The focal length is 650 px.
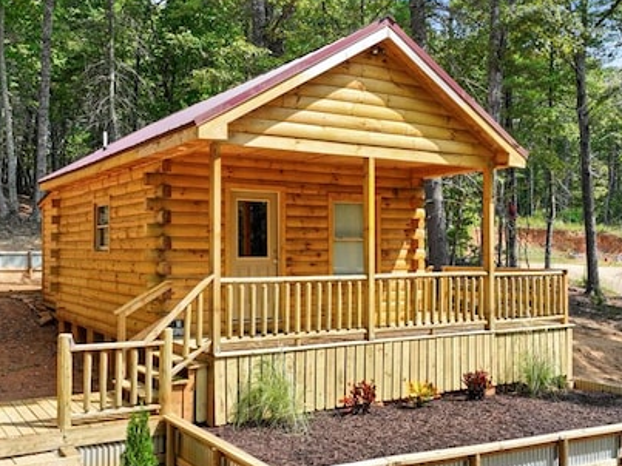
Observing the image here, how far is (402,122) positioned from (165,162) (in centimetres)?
370

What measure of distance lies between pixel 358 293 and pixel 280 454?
3.16 metres

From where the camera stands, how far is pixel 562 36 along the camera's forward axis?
19.2 metres

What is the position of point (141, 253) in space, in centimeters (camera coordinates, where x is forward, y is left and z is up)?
(1048, 279, -34)

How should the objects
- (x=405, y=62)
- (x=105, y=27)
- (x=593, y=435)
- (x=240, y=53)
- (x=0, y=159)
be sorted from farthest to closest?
(x=0, y=159) → (x=105, y=27) → (x=240, y=53) → (x=405, y=62) → (x=593, y=435)

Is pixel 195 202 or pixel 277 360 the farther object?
pixel 195 202

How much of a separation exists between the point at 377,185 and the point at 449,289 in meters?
3.00

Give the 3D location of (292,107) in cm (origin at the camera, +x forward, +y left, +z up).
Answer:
(890, 26, 173)

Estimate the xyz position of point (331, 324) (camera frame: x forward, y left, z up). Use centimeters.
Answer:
(934, -28, -133)

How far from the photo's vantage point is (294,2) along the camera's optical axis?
2310 centimetres

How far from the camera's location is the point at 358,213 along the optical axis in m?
12.2

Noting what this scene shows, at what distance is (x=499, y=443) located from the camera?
7.08 meters

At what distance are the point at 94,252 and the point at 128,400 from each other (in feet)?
17.4

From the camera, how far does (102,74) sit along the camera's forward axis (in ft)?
87.4

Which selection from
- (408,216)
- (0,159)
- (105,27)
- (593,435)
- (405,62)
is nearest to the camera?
(593,435)

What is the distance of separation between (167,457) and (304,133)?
15.1 feet

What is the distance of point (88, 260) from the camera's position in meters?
13.1

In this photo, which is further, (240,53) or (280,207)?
(240,53)

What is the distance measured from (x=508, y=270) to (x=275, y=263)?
13.6ft

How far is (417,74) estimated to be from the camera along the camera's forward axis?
10.1 meters

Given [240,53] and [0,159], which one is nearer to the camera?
[240,53]

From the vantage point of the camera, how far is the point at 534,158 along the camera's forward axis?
23.7 m

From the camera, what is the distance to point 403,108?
1006cm
